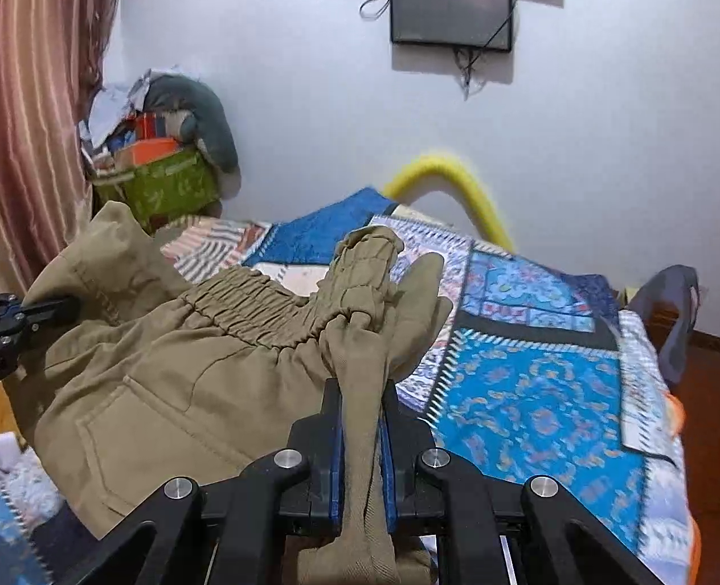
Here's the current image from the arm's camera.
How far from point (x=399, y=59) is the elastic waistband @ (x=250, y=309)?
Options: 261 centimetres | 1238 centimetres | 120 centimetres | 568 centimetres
120 centimetres

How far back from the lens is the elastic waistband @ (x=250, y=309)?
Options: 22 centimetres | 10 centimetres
22 centimetres

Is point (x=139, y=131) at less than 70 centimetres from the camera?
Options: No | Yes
No

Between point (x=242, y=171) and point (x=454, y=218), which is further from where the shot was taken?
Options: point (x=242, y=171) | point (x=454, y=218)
point (x=242, y=171)

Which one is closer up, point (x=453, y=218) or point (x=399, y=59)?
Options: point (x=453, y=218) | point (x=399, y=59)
point (x=399, y=59)

